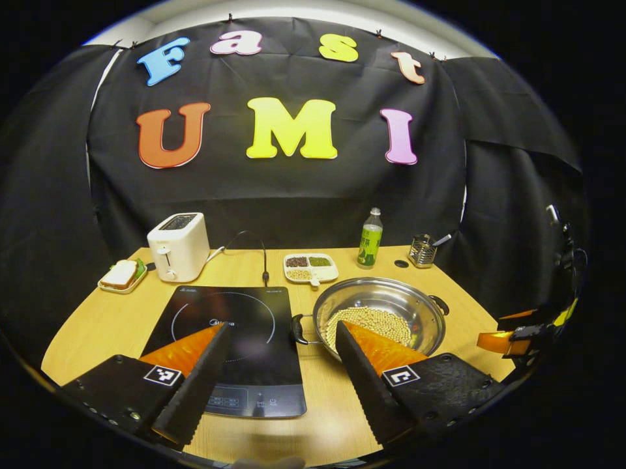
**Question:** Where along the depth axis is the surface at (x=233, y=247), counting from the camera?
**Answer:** 764 mm.

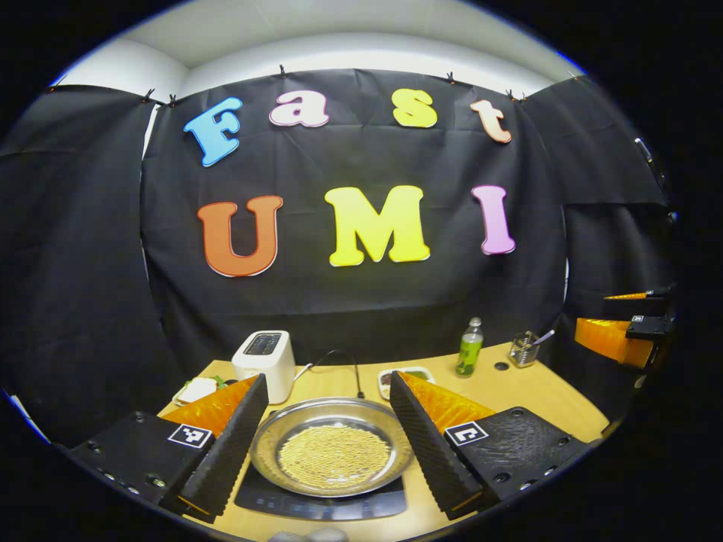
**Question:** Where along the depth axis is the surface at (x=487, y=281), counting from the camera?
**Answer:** 834 mm.

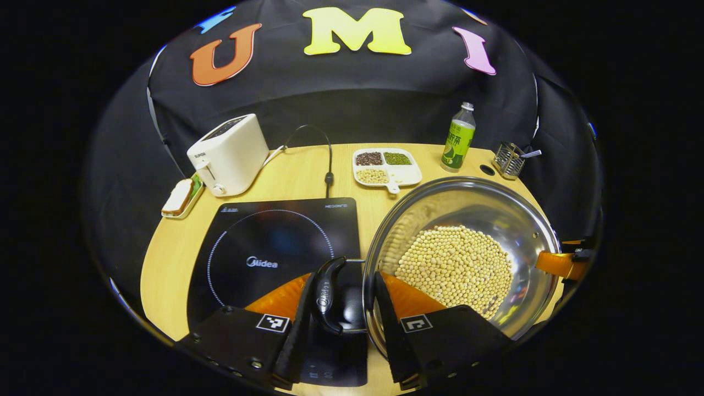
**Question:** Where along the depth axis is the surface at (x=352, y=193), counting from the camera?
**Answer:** 356 mm.

